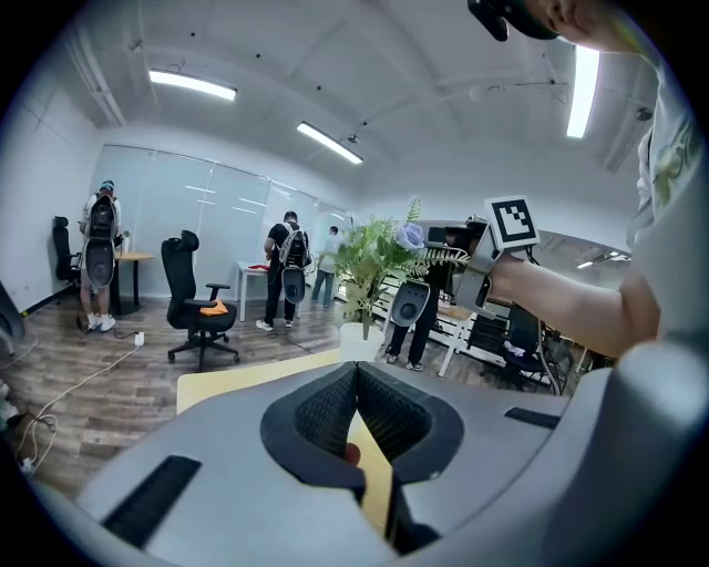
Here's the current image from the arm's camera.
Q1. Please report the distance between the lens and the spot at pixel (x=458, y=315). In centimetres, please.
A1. 185 centimetres

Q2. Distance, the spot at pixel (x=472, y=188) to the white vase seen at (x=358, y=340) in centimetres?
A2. 373 centimetres

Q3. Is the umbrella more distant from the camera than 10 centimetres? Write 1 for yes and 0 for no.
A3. I don't see the umbrella anywhere in the frame.

